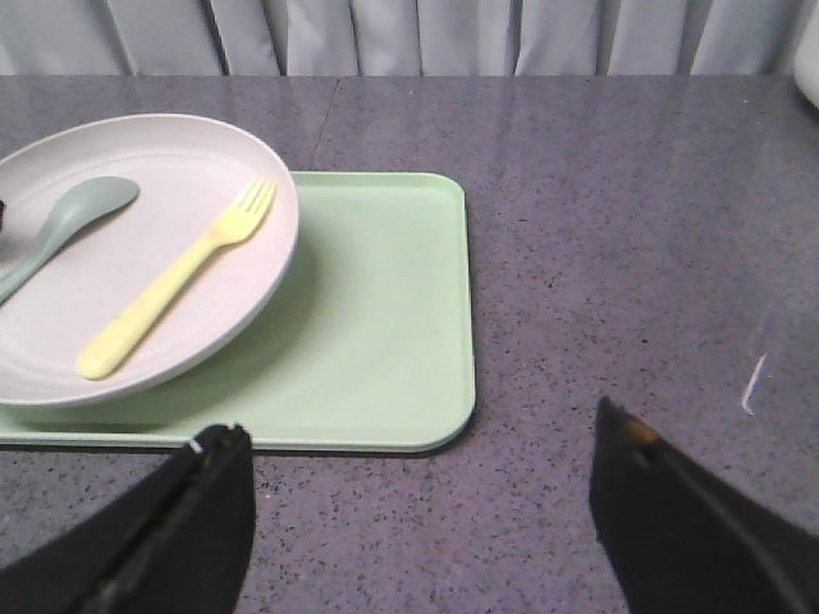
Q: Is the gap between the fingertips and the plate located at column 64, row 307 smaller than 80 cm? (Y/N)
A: Y
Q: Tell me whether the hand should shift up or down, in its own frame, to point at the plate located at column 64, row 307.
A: Move the gripper down.
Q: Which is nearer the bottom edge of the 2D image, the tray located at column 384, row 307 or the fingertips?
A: The fingertips are nearer the bottom of the 2D image than the tray located at column 384, row 307.
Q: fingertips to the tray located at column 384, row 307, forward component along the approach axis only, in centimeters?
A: I'd say 27.7 cm.
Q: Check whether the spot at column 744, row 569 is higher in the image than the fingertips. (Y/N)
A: N.
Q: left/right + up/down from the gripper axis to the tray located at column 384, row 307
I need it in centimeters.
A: Move the gripper 1.8 cm left and 8.0 cm down.
